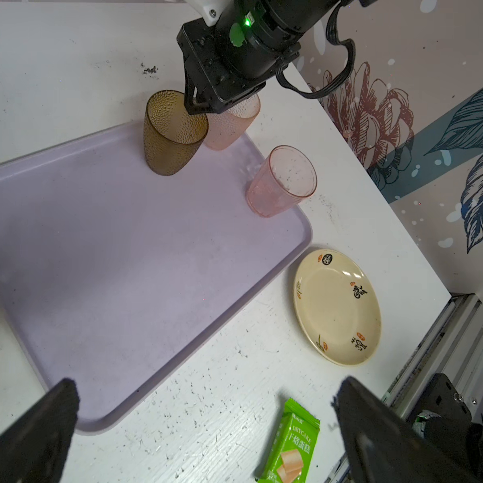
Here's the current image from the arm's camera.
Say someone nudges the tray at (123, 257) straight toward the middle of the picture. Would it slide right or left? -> right
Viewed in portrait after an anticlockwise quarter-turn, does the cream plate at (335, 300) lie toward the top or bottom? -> top
